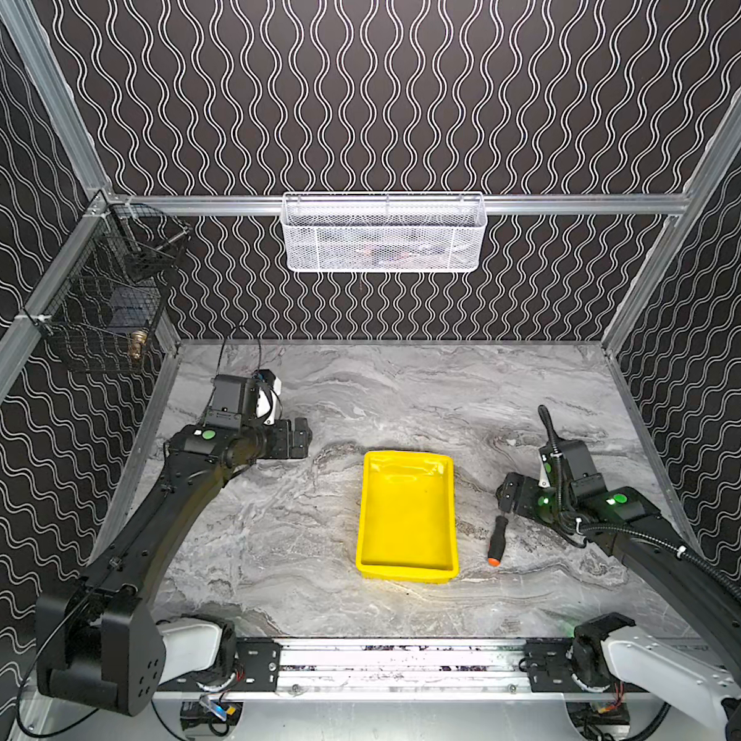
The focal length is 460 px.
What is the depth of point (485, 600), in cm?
83.0
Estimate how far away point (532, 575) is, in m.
0.854
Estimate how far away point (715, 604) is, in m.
0.462
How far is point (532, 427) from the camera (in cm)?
106.2
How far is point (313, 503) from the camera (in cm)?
94.4
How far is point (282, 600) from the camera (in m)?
0.830
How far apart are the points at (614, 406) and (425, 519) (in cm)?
55.2
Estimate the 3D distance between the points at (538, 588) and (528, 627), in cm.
7.2
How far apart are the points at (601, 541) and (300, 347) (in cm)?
85.5
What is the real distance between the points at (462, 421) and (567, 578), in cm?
38.5
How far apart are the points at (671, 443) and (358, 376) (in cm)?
73.0
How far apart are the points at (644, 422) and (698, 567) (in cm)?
72.1
